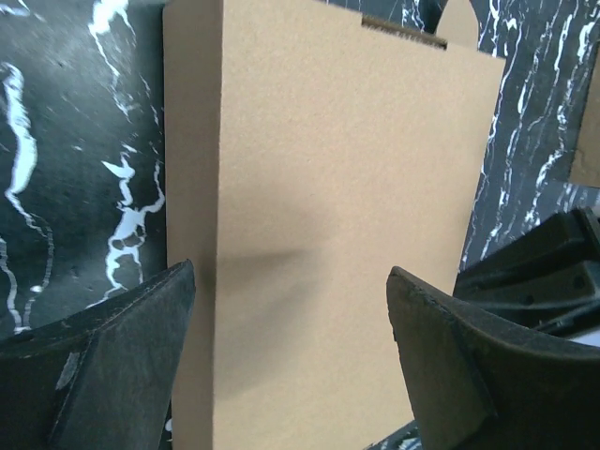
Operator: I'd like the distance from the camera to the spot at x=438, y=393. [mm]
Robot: 96
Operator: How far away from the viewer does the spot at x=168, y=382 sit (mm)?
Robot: 121
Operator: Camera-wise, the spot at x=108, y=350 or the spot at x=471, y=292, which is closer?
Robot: spot at x=108, y=350
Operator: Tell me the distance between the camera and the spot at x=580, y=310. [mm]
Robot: 211
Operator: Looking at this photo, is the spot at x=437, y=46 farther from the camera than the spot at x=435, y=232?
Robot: nope
